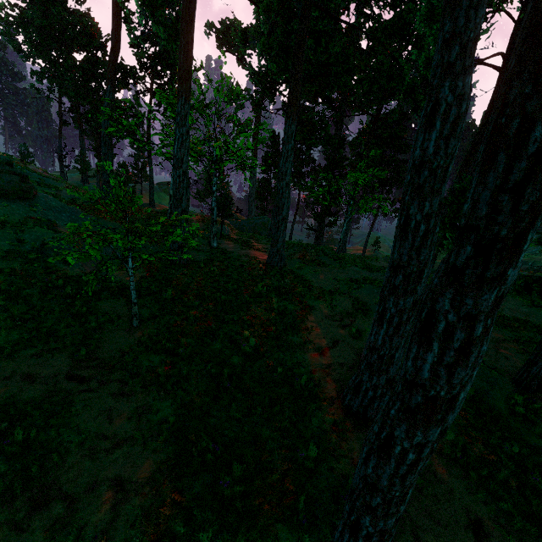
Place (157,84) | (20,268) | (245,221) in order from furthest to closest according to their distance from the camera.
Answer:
(245,221), (157,84), (20,268)

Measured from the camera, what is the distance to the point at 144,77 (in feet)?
98.9

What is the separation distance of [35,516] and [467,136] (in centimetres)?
10678

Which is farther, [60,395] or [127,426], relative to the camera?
[60,395]

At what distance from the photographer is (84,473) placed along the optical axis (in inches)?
204

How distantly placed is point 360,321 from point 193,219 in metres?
22.1

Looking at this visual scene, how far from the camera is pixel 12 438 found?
5.22 m

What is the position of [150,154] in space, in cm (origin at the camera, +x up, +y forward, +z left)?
(1434, 3338, 1486)

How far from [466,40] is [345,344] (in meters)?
8.89

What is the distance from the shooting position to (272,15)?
1747 cm

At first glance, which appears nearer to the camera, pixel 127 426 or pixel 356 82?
pixel 127 426

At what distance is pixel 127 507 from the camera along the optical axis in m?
4.77

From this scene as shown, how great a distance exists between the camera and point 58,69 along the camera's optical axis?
155 ft

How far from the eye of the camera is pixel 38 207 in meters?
14.8

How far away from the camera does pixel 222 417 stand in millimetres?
6750

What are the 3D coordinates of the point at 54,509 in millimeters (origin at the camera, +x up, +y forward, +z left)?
(-4038, 4590, 3665)

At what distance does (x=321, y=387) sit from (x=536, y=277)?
6.63m

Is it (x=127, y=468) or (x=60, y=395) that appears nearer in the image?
(x=127, y=468)

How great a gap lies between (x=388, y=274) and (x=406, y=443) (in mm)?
4220

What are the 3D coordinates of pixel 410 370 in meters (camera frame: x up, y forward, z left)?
(-0.91, 2.49, -1.28)

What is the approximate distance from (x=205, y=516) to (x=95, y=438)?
2982mm

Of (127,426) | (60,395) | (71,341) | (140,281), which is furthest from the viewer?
(140,281)

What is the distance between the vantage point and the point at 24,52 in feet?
155
